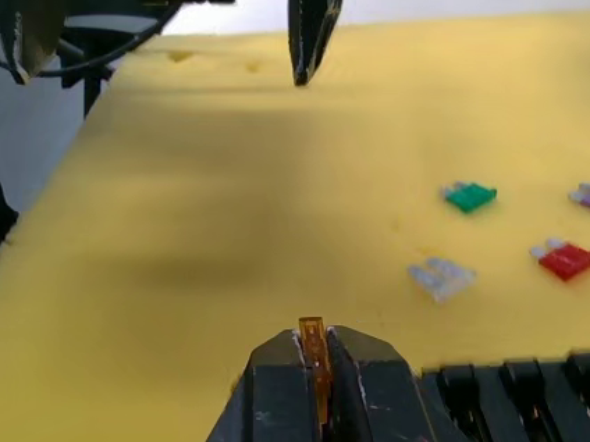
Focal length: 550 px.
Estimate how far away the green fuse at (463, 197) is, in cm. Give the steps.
True span ≈ 2.1 cm
Endpoints: (442, 195), (492, 200)
Span in the image = √((492 - 442)² + (200 - 195)²) = 50 px
Depth = focal length × true span / span in the image = 550 × 2.1 / 50 = 23.1 cm
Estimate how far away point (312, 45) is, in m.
0.145
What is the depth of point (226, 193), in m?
0.249
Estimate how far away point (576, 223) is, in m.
0.224
